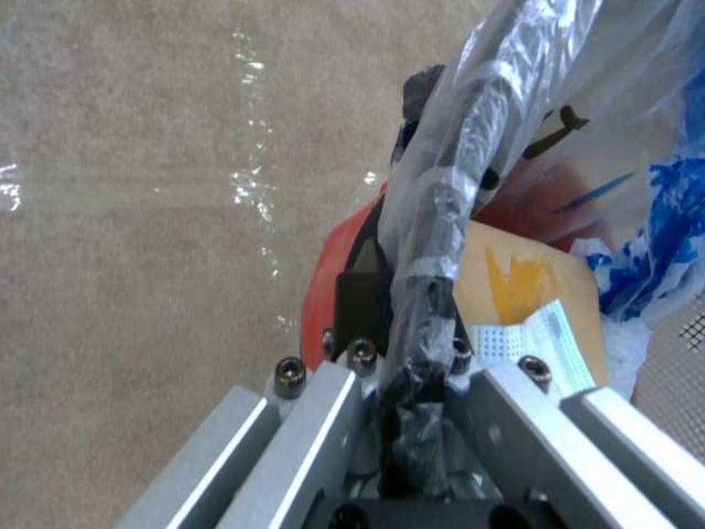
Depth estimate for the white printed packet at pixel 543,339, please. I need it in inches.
7.0

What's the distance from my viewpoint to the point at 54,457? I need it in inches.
12.7

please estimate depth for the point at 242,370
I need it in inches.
16.0

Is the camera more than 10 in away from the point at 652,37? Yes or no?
no

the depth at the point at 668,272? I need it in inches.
7.0

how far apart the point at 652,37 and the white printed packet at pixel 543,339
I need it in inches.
4.4

